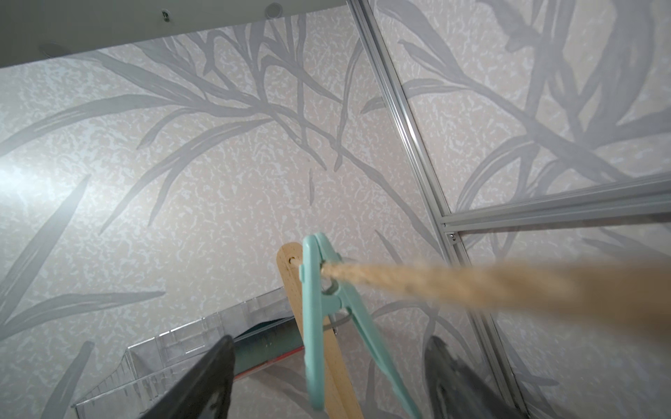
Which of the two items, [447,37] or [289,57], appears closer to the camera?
[447,37]

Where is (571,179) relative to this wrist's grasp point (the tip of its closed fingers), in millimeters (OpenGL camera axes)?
(314, 88, -207)

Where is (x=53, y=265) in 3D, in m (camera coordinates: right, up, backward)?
(-0.476, -0.088, -0.407)

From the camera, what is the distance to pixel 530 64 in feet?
1.00

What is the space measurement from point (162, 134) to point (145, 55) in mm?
158

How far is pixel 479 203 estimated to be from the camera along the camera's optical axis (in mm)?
443

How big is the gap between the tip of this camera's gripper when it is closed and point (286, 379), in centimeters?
44.1

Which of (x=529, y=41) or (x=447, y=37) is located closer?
(x=529, y=41)

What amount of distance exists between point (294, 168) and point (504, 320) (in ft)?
1.70

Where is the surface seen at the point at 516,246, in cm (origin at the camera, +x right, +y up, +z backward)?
(32.1, -5.6, -40.0)

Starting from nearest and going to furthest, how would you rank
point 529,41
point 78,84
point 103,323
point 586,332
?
point 529,41 < point 586,332 < point 103,323 < point 78,84

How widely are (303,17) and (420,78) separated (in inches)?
12.11

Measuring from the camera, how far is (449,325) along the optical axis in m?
0.52

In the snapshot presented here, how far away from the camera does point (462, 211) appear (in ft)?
1.58

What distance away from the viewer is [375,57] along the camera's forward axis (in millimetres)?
552

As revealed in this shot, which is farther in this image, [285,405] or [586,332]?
[285,405]

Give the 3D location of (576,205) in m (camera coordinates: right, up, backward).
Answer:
(0.302, 0.006, -0.285)

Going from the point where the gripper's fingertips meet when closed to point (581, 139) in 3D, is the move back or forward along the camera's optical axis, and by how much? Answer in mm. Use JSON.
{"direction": "forward", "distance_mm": 188}

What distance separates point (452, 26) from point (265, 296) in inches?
21.65

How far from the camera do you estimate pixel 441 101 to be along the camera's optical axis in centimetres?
45.4

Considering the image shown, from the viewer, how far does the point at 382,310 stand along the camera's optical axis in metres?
0.50

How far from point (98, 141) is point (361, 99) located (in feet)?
1.76

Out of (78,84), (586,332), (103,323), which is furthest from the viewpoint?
(78,84)

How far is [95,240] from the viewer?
16.62 inches

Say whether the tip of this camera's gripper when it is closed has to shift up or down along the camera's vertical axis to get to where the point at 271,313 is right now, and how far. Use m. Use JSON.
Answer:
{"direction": "down", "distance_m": 0.132}

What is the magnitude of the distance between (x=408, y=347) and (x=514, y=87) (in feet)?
1.54

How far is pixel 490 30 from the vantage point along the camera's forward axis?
0.34 meters
